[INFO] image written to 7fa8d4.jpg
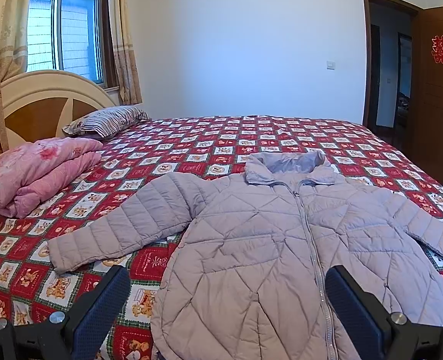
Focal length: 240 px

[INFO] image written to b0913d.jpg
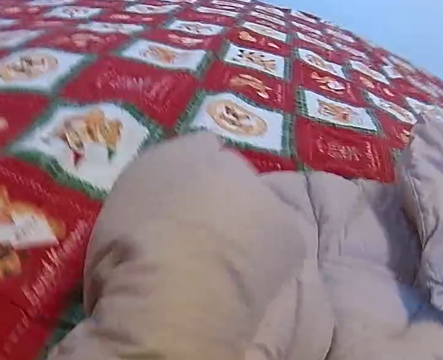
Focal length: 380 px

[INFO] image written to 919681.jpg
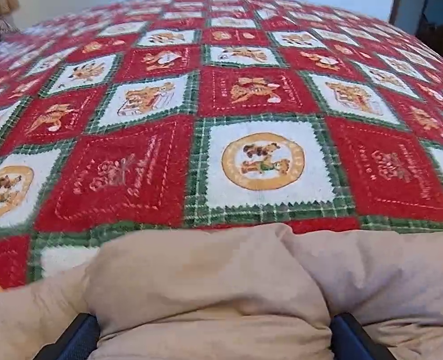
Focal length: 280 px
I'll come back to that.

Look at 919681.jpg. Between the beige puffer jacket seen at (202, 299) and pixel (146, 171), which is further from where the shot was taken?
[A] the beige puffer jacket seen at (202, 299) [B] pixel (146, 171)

B

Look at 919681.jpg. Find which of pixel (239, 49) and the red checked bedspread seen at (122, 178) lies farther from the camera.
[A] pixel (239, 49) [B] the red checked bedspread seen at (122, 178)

A

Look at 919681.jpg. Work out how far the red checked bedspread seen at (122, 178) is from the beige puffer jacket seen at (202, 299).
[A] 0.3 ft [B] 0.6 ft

A

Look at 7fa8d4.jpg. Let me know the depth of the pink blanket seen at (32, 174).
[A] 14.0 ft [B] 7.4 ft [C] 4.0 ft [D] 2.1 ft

D

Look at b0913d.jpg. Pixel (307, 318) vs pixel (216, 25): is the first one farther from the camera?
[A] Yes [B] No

B

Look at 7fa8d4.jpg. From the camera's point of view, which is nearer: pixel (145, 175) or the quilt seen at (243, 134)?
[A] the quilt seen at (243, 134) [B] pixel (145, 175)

B

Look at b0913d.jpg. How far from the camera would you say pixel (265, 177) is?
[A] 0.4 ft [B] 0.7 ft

B

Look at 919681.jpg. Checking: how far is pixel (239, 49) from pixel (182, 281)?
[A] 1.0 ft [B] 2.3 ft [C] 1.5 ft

A

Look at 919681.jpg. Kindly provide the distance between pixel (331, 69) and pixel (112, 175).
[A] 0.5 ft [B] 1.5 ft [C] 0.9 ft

C

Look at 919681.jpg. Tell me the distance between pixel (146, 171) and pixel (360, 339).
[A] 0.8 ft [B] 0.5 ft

B

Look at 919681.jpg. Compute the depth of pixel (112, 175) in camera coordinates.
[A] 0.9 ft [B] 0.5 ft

B

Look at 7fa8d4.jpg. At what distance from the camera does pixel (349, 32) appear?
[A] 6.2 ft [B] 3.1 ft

A

